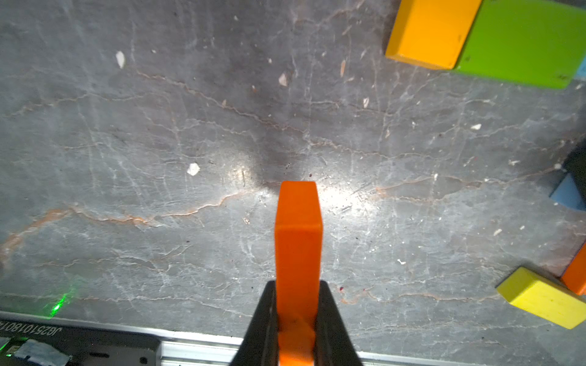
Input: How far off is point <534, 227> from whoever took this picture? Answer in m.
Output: 0.156 m
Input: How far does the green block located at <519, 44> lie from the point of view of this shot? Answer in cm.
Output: 9.3 cm
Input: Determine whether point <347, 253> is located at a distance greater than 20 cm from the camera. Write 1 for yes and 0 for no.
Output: 0
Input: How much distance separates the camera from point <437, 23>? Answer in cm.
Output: 8.8 cm
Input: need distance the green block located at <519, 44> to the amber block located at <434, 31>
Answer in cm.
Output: 4.2 cm
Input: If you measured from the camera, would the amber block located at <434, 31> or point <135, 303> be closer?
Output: The amber block located at <434, 31>
